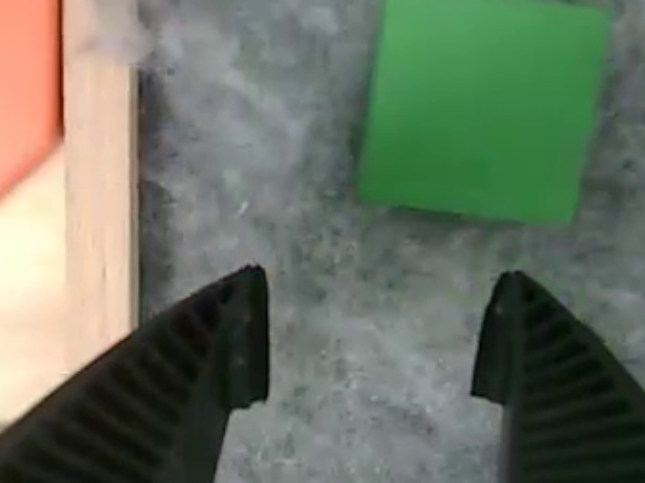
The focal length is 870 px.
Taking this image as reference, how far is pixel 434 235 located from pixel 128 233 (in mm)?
54

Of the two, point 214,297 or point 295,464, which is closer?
point 214,297

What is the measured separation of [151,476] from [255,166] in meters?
0.07

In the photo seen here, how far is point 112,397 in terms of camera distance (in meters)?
0.10

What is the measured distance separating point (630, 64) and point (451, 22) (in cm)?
3.6

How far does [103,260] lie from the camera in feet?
0.50

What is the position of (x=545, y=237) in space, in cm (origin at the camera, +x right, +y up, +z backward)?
(4.0, 0.1, -16.0)

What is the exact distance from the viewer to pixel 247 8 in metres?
0.15

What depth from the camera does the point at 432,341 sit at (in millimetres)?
164

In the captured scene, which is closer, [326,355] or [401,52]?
[401,52]

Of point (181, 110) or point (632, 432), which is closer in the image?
point (632, 432)

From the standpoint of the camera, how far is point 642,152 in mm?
158

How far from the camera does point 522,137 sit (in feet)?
0.48

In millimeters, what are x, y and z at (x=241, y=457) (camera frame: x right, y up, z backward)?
(-15, -40, -167)

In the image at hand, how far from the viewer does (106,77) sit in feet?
0.47

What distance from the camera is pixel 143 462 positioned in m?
0.09
